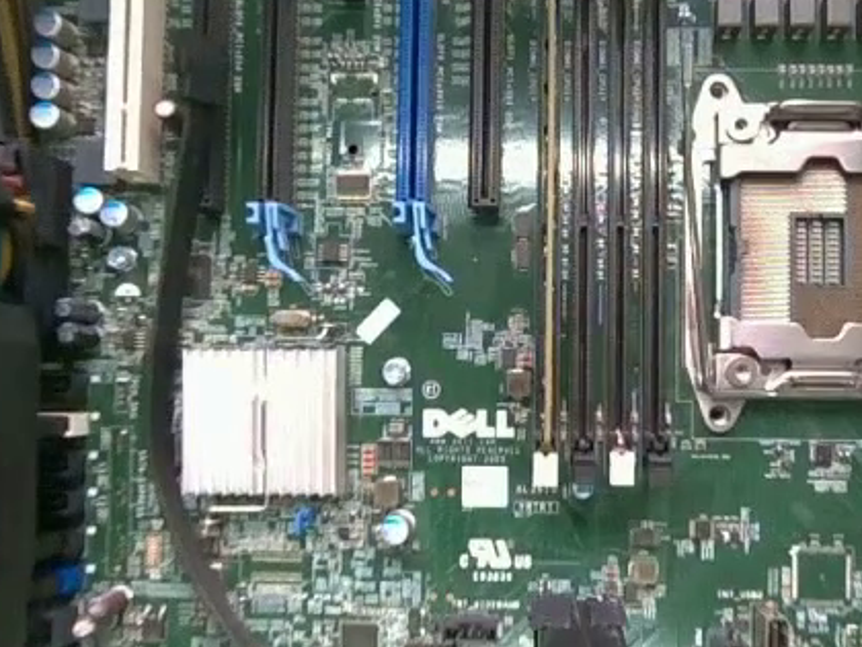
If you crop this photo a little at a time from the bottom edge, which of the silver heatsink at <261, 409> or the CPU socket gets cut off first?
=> The silver heatsink.
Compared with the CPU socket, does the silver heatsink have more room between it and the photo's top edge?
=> Yes.
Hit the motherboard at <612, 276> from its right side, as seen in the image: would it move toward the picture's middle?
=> Yes.
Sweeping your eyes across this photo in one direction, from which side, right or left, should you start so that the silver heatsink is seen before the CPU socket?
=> Left.
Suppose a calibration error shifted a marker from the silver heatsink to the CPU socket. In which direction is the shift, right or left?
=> Right.
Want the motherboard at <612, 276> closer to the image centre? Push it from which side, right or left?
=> Right.
